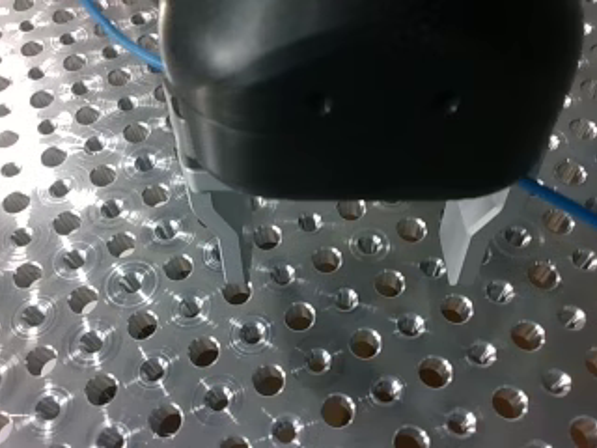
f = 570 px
Find the distance between point x=372, y=320 and the camera. (Unit: inches)
=> It's roughly 6 in from the lens.
the camera and point x=551, y=280 more than 16 in apart? Write 1 for yes and 0 for no.
=> 0
Need depth of point x=209, y=363 from the camera. (Unit: inches)
=> I'd say 6 in.
Depth reading at point x=68, y=387? (Unit: inches)
=> It's about 6 in away.
Kindly provide the distance between point x=551, y=280 and point x=305, y=256. (Unit: inches)
=> Close to 3 in.
Next, the distance between point x=209, y=363 and point x=372, y=320. (Unit: inches)
=> Best guess: 2 in.
Does point x=532, y=320 fall at a range of less than 9 in from the camera? Write 1 for yes and 0 for no.
=> 1
distance from camera to point x=357, y=344? (Unit: inches)
=> Somewhere near 6 in.
